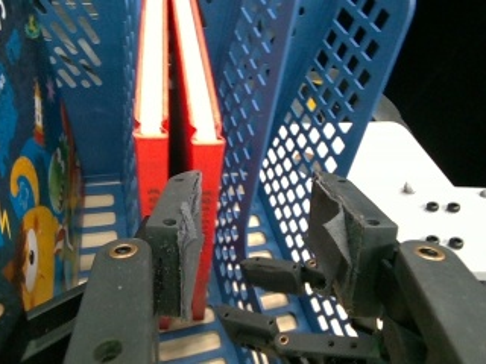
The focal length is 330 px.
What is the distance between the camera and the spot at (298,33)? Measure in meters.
0.290 m or so.
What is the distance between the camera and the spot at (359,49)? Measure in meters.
0.250 m or so.
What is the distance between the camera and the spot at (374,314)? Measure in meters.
0.085 m or so.
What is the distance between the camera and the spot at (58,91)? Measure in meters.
0.261 m or so.
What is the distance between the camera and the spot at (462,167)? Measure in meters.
1.295 m or so.
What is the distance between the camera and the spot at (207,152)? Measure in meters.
0.100 m or so.
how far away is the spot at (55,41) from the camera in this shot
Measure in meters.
The depth is 0.233 m.
